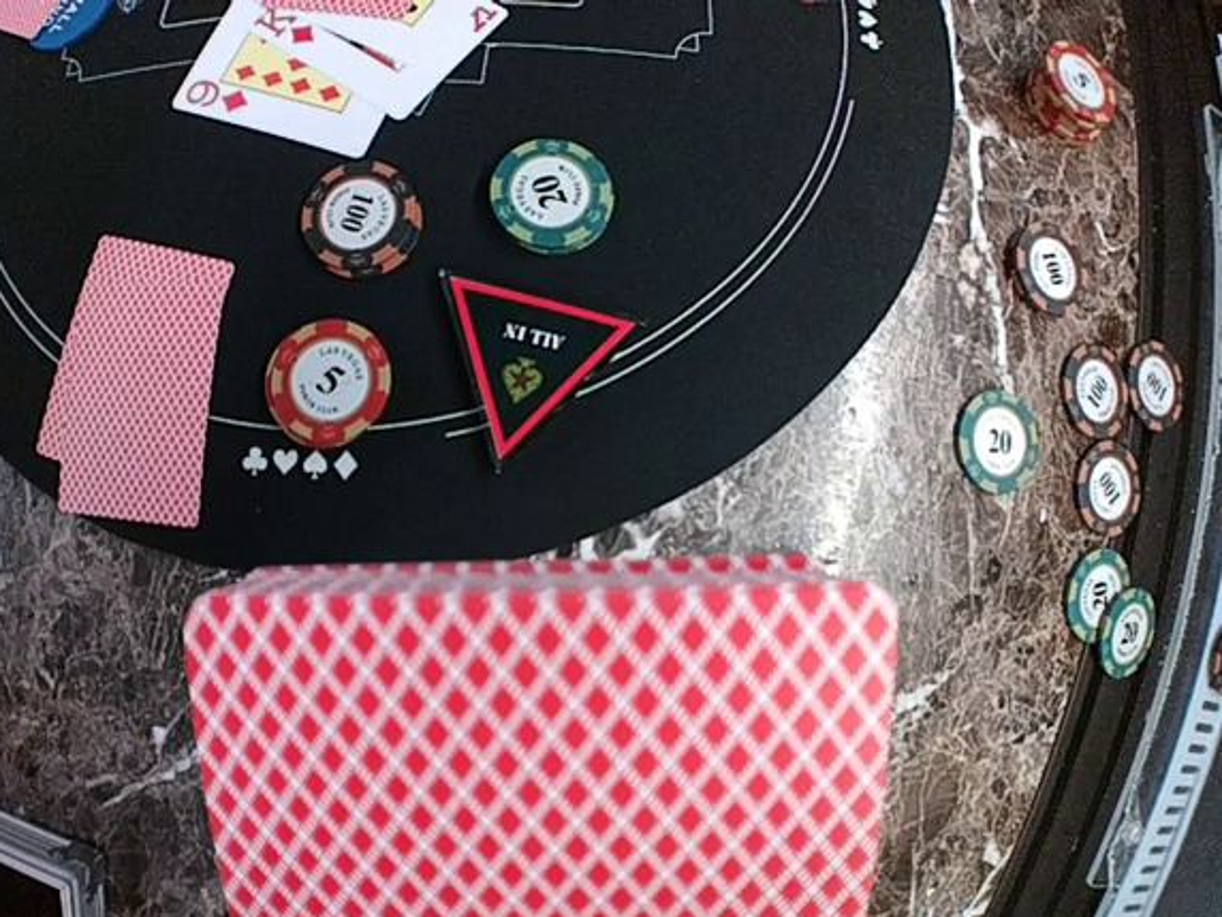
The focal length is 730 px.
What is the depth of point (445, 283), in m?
0.229
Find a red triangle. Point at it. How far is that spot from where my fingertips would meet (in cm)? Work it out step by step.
Where the fingertips would meet: at (537, 904), depth ≈ 9.2 cm
Red triangle: at (464, 289), depth ≈ 22.7 cm
Ahead = object depth − fingertip depth = 22.7 − 9.2 = 13.5 cm
Right of the fingertips ≈ -2.0 cm
Down from the fingertips ≈ -12.7 cm
Straight-line distance = √(ahead² + right² + down²) = √(13.5² + (-2.0)² + (-12.7)²) = 18.6 cm
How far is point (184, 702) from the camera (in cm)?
24.8
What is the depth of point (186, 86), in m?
0.235
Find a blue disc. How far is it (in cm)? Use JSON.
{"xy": [60, 33], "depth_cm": 23.0}
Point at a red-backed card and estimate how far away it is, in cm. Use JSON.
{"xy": [127, 411], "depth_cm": 24.0}
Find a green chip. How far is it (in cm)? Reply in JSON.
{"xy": [996, 428], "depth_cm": 23.6}
